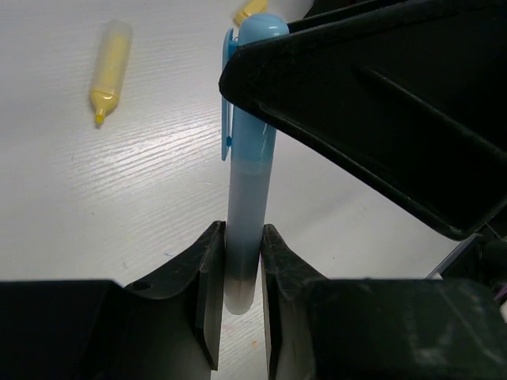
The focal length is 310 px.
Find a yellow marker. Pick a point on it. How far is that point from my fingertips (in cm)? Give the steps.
Where the fingertips would meet: pixel (243, 228), depth ≈ 14.9 cm
Yellow marker: pixel (116, 39), depth ≈ 27.9 cm
Ahead = object depth - fingertip depth = 27.9 - 14.9 = 13.0 cm
Right of the fingertips ≈ -12.0 cm
Down from the fingertips ≈ -15.8 cm
Distance = sqrt(ahead^2 + right^2 + down^2) = sqrt(13.0^2 + (-12.0)^2 + (-15.8)^2) = 23.7 cm
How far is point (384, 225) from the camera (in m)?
0.394
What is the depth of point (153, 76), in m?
0.299
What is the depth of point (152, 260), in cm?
25.9
